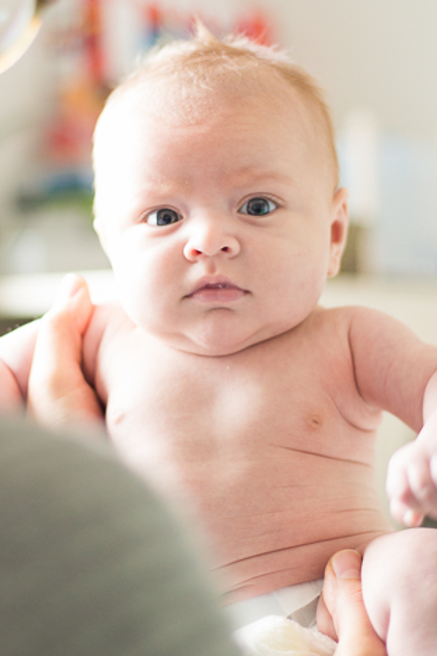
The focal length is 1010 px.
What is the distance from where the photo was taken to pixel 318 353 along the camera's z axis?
1.76ft

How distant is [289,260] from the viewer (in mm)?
522

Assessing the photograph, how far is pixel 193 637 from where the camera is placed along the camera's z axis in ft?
0.96

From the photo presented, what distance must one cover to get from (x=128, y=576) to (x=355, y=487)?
270 millimetres

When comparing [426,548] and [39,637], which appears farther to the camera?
[426,548]

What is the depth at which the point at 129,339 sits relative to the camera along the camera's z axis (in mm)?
569

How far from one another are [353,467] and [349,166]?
100 centimetres

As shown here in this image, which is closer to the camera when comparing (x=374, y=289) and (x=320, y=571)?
(x=320, y=571)

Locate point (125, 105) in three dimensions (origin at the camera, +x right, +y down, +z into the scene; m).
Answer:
(-0.05, -0.12, 0.55)

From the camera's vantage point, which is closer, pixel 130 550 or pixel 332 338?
pixel 130 550

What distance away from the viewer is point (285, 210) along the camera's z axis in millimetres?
527

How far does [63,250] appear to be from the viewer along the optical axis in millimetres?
1382

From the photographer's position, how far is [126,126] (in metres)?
0.54

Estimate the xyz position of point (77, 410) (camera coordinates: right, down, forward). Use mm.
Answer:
(-76, 44, 545)

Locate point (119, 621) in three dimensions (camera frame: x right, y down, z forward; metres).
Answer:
(-0.03, 0.08, 0.28)

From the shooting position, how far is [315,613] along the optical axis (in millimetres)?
491

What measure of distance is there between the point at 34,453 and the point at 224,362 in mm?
256

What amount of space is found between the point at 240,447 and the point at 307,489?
0.13ft

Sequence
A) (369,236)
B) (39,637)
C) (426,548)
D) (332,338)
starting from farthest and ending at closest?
(369,236) → (332,338) → (426,548) → (39,637)

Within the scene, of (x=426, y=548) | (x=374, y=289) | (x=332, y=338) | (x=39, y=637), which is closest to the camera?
(x=39, y=637)

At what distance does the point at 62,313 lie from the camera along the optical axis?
583mm

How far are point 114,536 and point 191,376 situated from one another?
25 cm

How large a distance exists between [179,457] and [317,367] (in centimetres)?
9
